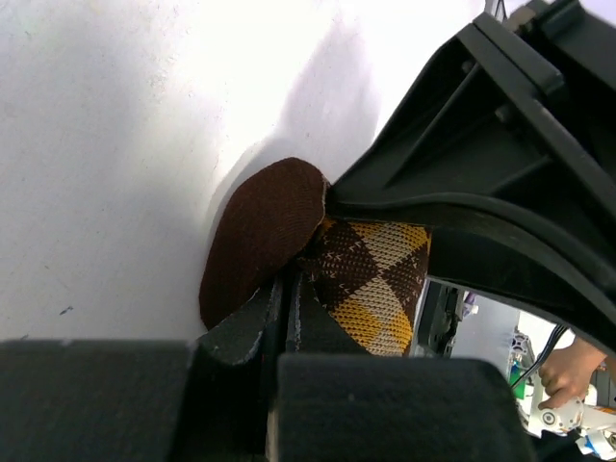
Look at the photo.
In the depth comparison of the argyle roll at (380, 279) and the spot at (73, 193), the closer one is the spot at (73, 193).
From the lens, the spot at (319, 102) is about 0.171 m away.
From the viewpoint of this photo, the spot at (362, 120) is 0.203 m away.
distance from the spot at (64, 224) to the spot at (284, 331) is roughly 0.061 m
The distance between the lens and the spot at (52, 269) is 0.092 m.
